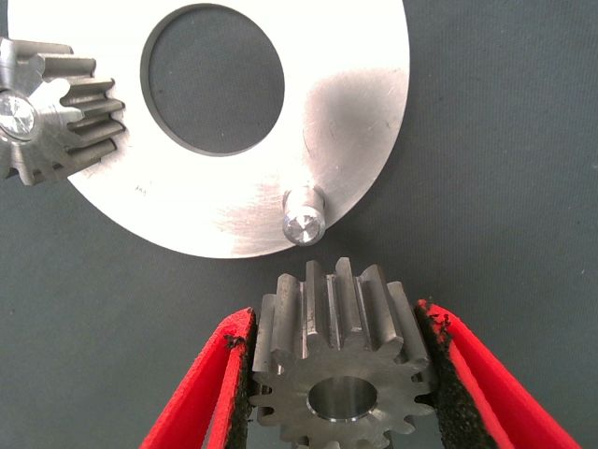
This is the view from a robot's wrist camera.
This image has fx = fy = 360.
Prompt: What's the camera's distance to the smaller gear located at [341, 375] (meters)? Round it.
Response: Close to 0.08 meters.

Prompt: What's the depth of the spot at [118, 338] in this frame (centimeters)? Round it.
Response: It's roughly 18 centimeters from the lens.

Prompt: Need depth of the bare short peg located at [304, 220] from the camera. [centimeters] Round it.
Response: I'd estimate 12 centimeters.

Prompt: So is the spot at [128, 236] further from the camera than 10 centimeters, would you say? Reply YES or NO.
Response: YES.

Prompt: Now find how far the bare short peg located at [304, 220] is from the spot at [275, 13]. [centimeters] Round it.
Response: About 7 centimeters.

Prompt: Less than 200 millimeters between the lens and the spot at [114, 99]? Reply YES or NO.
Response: YES.

